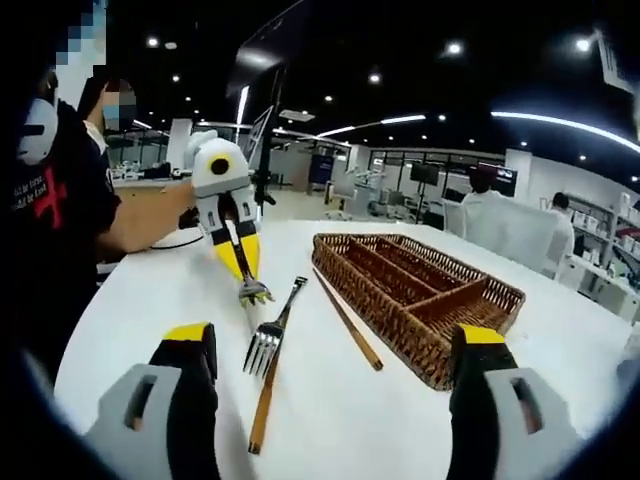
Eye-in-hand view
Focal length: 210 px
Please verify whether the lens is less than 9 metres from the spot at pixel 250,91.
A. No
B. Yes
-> B
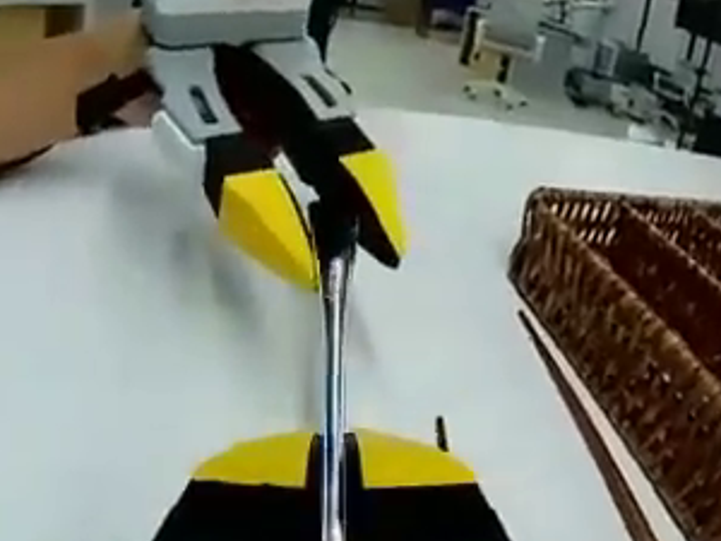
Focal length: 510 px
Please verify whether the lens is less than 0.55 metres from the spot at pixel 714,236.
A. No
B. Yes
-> B
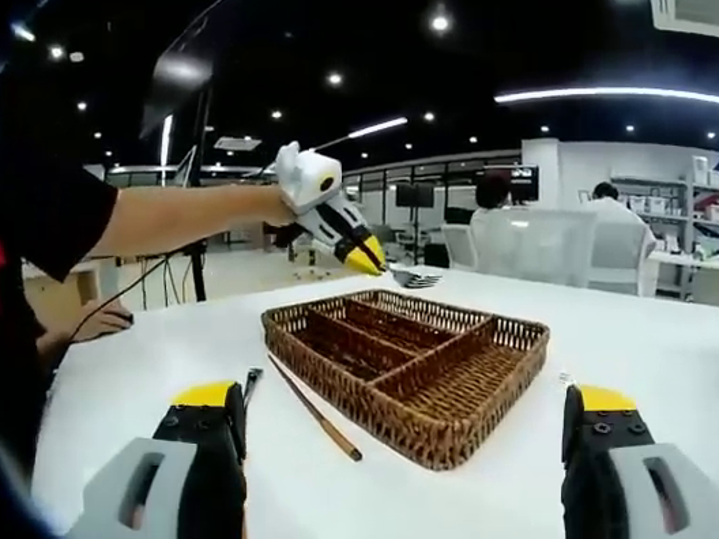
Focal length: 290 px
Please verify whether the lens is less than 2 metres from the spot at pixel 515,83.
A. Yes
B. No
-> B
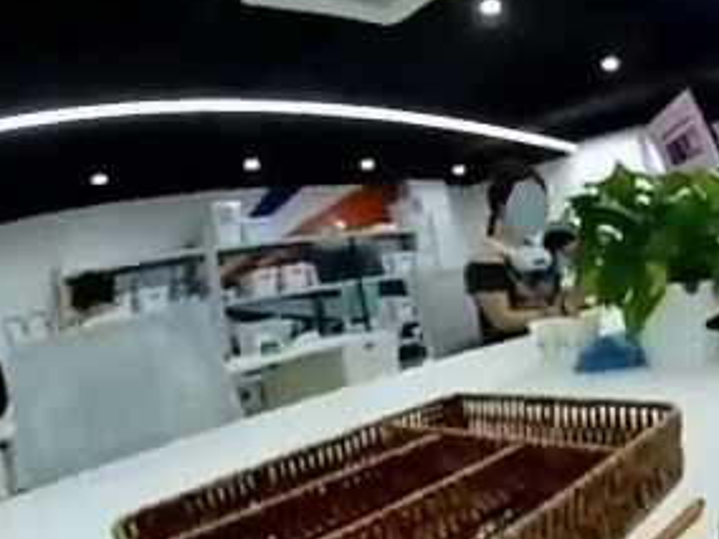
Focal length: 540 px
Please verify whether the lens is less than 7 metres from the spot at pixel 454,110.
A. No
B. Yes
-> B
